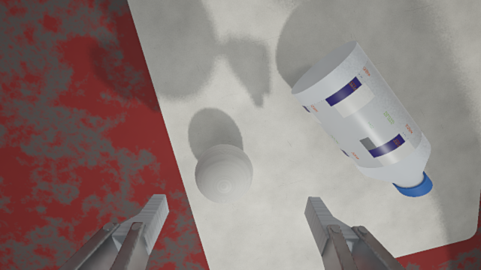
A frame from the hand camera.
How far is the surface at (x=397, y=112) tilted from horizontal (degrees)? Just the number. 21
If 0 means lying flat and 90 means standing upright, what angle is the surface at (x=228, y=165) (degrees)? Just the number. 38
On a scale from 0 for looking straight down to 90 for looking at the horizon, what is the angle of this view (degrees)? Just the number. 13
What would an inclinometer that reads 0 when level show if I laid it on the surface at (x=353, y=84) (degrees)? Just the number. 6
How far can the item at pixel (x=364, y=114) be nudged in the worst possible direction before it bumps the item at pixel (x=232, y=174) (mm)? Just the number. 71
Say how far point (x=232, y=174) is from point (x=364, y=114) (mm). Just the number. 115
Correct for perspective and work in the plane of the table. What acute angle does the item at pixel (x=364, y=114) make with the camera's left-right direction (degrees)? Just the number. 45
